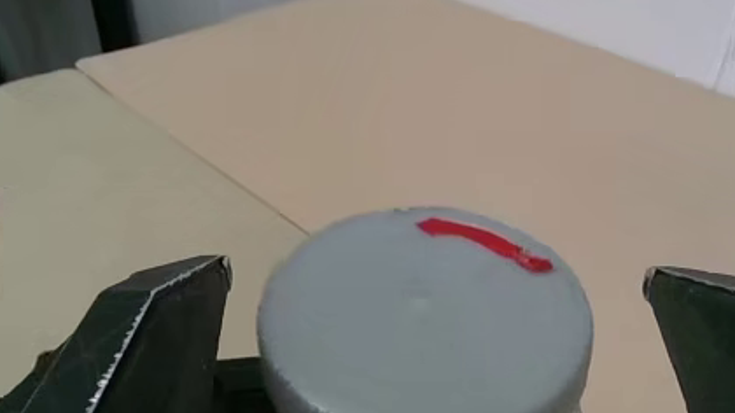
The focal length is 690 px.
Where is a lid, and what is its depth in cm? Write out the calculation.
Location: (426, 329)
Endpoints: (259, 343), (590, 343)
Size in pixels = 590 - 259 = 331 px
True size ≈ 4.2 cm
Depth = focal length × true size / size in pixels = 690 × 4.2 / 331 = 8.8 cm
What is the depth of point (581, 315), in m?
0.09
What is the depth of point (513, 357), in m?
0.08
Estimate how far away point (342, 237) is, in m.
0.10
